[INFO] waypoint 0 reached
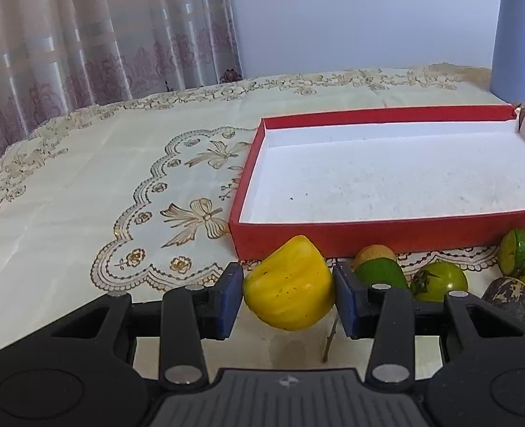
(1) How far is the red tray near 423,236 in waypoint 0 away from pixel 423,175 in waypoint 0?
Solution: 10.7 centimeters.
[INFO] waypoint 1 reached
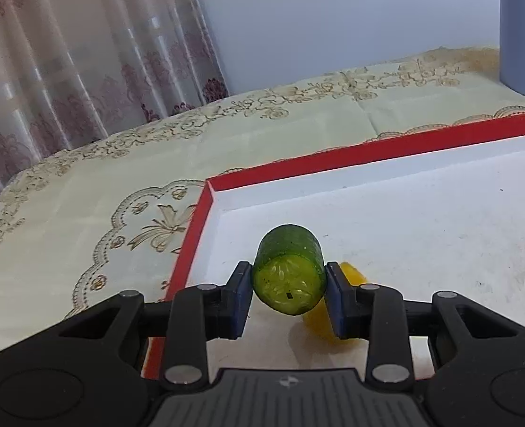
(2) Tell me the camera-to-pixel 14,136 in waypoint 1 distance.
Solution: 68.6 centimeters.
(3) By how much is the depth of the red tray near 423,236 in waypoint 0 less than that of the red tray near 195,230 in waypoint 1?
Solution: 4.2 centimeters.
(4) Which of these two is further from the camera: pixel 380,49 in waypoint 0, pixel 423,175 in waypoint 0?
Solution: Pixel 380,49 in waypoint 0.
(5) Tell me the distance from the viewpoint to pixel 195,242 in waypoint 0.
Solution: 27.5 centimeters.
